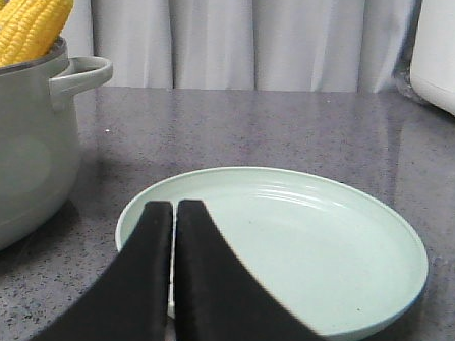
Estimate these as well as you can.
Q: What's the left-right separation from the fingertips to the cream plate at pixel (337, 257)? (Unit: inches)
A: right 4 inches
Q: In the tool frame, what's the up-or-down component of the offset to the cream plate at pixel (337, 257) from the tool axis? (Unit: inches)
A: down 6 inches
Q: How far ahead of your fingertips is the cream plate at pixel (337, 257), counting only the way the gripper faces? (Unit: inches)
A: 7 inches
